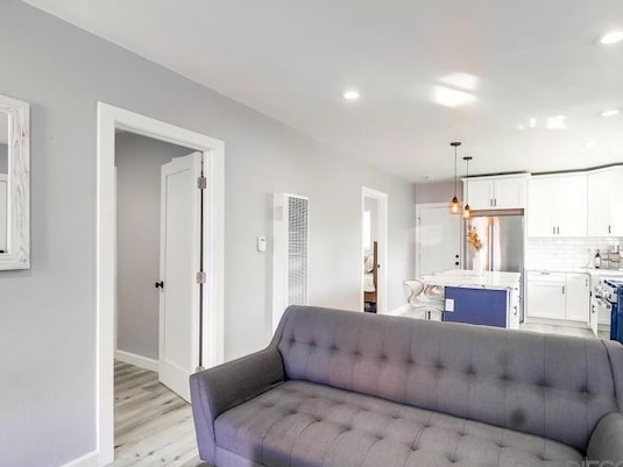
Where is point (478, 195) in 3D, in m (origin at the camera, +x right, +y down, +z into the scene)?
(2.94, -0.68, 6.50)

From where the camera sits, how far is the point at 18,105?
1.87 m

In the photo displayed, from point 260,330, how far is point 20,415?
6.12 feet

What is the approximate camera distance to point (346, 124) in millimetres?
3820

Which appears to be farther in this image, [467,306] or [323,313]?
[467,306]

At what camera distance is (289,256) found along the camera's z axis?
12.0 ft

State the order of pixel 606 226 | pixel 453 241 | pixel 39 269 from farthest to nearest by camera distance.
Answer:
pixel 453 241 > pixel 606 226 > pixel 39 269

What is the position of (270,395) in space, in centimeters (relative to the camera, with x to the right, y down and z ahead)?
(-22, 88, 202)

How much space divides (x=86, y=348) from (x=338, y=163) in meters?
3.51

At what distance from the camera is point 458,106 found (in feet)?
10.7

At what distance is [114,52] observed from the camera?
7.61ft

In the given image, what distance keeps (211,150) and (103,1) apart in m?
1.21

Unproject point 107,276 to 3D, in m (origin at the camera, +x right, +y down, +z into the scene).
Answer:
(-1.22, 0.26, 2.25)

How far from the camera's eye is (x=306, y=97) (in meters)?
3.13

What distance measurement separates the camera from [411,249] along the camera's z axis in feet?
24.3

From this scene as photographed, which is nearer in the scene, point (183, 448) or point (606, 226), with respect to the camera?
point (183, 448)

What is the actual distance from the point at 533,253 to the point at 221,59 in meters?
6.16

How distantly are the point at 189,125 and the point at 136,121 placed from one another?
1.38 feet

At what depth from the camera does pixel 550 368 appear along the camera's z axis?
1671 millimetres

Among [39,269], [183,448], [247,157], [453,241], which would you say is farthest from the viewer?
[453,241]

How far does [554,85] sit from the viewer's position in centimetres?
279

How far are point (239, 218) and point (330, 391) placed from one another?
1.72 metres

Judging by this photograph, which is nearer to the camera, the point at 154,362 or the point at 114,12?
the point at 114,12
